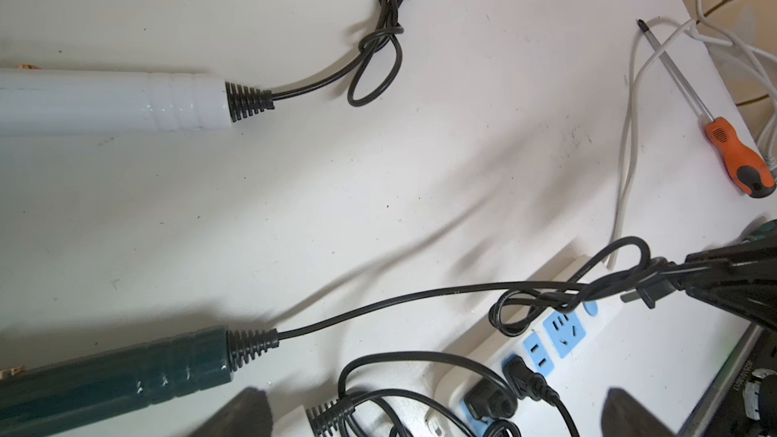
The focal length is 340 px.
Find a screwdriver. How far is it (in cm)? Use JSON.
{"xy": [748, 171], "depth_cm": 41.3}
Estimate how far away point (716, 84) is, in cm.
45.5
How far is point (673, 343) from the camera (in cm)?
36.4
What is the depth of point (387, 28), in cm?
26.6
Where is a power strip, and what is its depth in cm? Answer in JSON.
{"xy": [555, 335], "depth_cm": 28.0}
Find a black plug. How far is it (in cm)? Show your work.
Location: (529, 382)
Endpoints: (506, 362), (545, 401)
Span in pixels = sqrt((545 - 506)^2 + (401 - 362)^2) = 55 px
Actual span: about 3.8 cm
Distance = focal length * actual span / span in pixels = 340 * 3.8 / 55 = 23.5 cm
